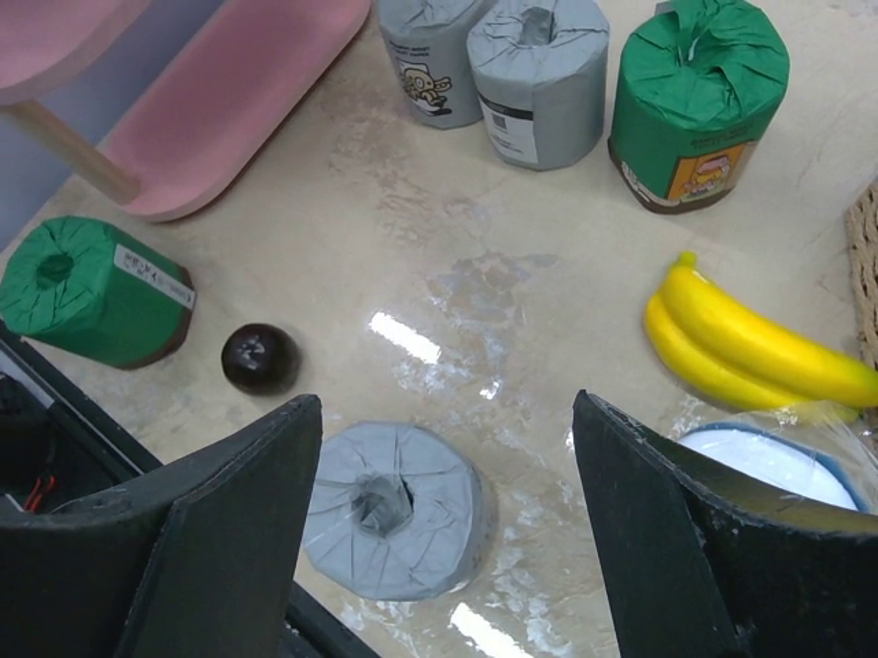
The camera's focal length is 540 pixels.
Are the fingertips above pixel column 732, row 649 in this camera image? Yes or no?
yes
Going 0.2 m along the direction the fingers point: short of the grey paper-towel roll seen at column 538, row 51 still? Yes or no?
yes
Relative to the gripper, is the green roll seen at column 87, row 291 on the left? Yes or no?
yes
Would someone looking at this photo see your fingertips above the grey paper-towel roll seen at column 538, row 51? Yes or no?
no
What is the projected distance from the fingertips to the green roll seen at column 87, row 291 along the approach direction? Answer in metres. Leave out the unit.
0.218
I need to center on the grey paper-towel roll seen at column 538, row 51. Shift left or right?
right
